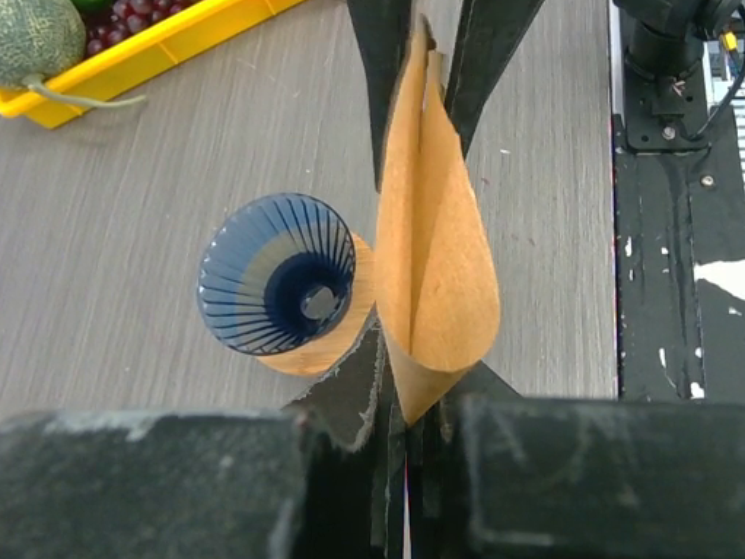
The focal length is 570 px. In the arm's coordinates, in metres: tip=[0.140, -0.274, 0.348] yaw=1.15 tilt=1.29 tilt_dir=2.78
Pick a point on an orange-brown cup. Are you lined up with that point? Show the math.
Orange-brown cup: pixel (445, 241)
Where the gripper would land, going straight down: (502, 428)
Offset right in the image: about 0.019 m (measured parallel to the ground, though from here the point appears left of the landing spot)
Offset up in the image: about -0.009 m (measured parallel to the ground, though from here the point appears above the landing spot)
Image right, in the arm's axes = (cos(yaw), sin(yaw)) = (cos(1.15), sin(1.15)) = (0.408, 0.913)
Image up, in the arm's axes = (-sin(yaw), cos(yaw)) = (-0.913, 0.408)
Move = offset right * image right + offset up * image up = 0.019 * (0.408, 0.913) + (-0.009) * (-0.913, 0.408) = (0.016, 0.014) m
Goal = tip + move = (0.140, -0.274) + (0.016, 0.014) = (0.156, -0.260) m
Length of the move = sqrt(0.016^2 + 0.014^2) = 0.021 m
Lined up (within 0.02 m)? 0.021 >= 0.02, so no
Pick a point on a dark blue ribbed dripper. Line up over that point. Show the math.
Dark blue ribbed dripper: pixel (277, 273)
Where the gripper would land, going straight down: (502, 428)
Offset right in the image: about -0.130 m
Offset up in the image: about 0.087 m
Image right, in the arm's axes = (cos(yaw), sin(yaw)) = (cos(1.15), sin(1.15)) = (0.408, 0.913)
Image up, in the arm's axes = (-sin(yaw), cos(yaw)) = (-0.913, 0.408)
Move = offset right * image right + offset up * image up = -0.130 * (0.408, 0.913) + 0.087 * (-0.913, 0.408) = (-0.132, -0.083) m
Goal = tip + move = (0.140, -0.274) + (-0.132, -0.083) = (0.008, -0.357) m
Length of the move = sqrt((-0.132)^2 + (-0.083)^2) = 0.156 m
Lined up before the move (within 0.02 m)? 0.156 >= 0.02, so no
